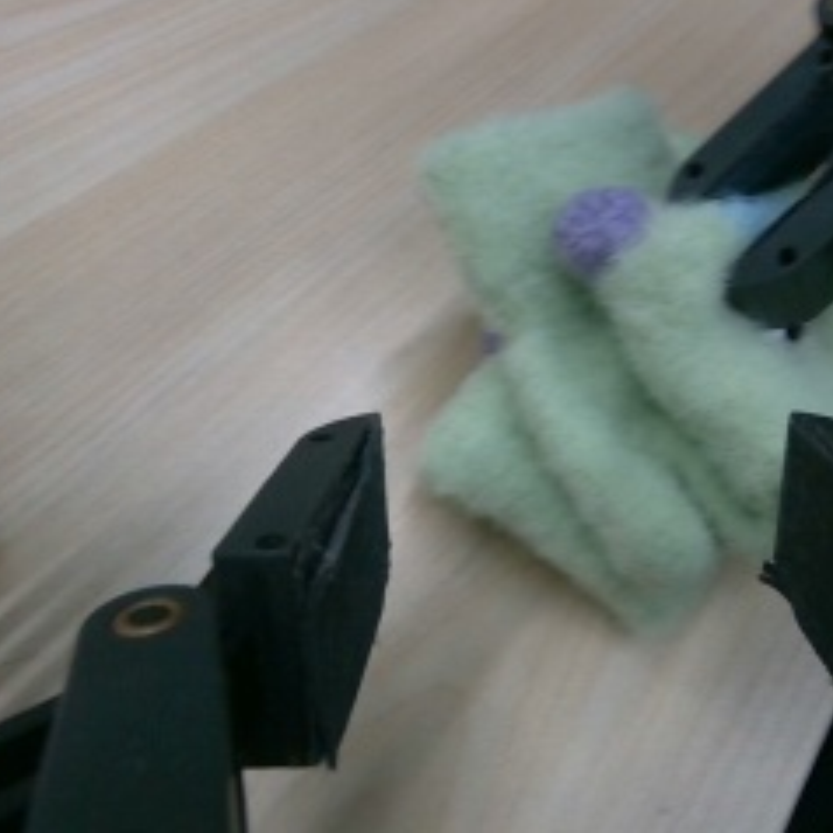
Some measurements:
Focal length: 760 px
Question: If you ran np.fliplr on the photo, which side would the soft toy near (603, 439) appear on, right or left?
Answer: left

Question: Does the soft toy lie within pixel columns 0 to width / 2?
Answer: no

